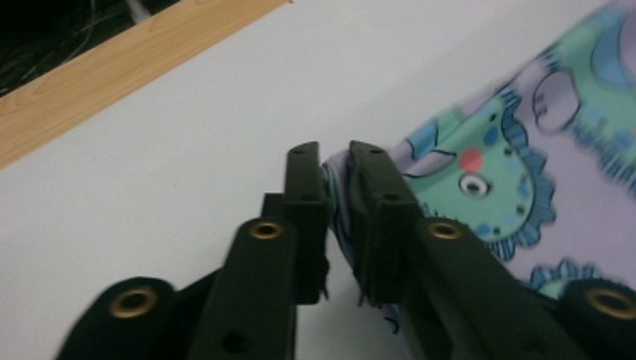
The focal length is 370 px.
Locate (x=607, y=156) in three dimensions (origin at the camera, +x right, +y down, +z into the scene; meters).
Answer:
(0.107, -0.009, 0.139)

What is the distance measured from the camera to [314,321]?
5.27 inches

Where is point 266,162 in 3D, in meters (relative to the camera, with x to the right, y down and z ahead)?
(-0.024, -0.008, 0.175)

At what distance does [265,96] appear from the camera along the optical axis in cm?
19.8

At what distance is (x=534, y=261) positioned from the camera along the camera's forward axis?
12.2 centimetres

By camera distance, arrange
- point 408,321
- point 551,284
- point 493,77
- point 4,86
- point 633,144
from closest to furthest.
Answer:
point 408,321 < point 551,284 < point 633,144 < point 493,77 < point 4,86

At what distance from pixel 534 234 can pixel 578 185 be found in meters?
0.03

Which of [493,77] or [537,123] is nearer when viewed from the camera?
[537,123]

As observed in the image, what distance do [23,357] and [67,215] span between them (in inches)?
2.47

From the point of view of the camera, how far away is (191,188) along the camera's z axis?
0.565 ft

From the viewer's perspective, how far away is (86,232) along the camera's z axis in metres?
0.17

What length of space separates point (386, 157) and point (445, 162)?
0.06 meters

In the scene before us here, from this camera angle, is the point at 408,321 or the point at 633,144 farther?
the point at 633,144

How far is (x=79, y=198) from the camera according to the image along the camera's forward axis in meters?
0.18

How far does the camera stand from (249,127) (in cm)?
18.8

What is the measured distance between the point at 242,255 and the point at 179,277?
9.7cm

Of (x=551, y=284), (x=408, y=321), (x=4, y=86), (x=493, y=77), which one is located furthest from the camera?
(x=4, y=86)

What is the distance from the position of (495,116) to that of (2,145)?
0.949 ft

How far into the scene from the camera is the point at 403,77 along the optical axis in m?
0.19

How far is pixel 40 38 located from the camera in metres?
1.41

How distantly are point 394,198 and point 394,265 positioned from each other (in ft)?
0.05

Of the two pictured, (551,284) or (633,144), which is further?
(633,144)

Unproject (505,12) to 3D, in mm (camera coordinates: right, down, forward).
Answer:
(103, -92, 208)
